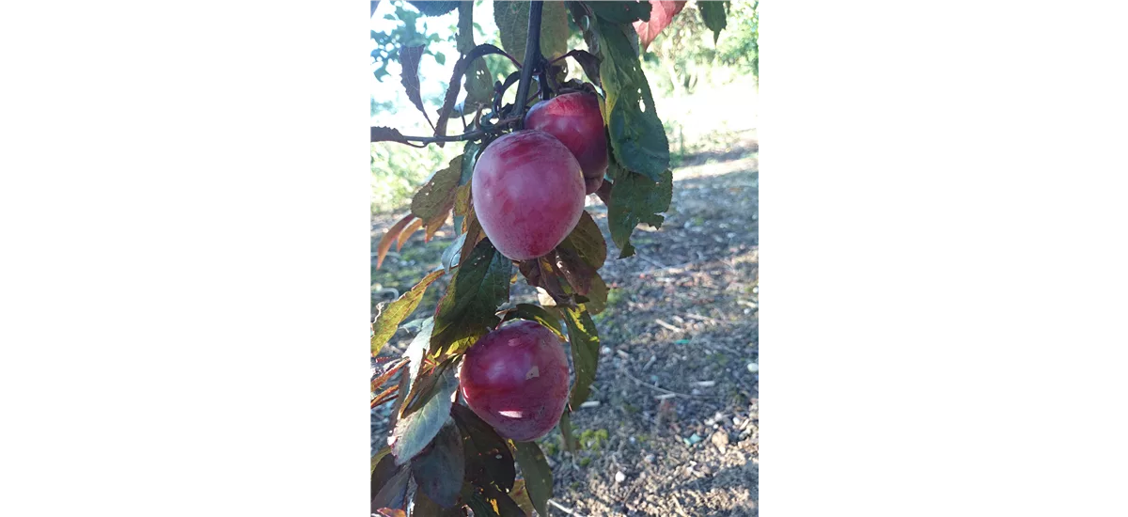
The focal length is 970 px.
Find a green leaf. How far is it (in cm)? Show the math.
Location: (627, 106)
Edges: (605, 22), (650, 179)
Size in pixels = √((650 − 605)² + (179 − 22)²) = 163 px
True size ≈ 6.4 cm
Depth = focal length × true size ÷ size in pixels = 970 × 6.4 ÷ 163 = 38.1 cm
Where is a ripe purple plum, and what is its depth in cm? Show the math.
Location: (526, 193)
Edges: (525, 259), (528, 130)
Size in pixels = √((528 − 525)² + (259 − 130)²) = 129 px
True size ≈ 4.8 cm
Depth = focal length × true size ÷ size in pixels = 970 × 4.8 ÷ 129 = 36.1 cm
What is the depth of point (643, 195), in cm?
38.8
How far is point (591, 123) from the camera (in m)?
0.394
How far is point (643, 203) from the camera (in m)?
0.388
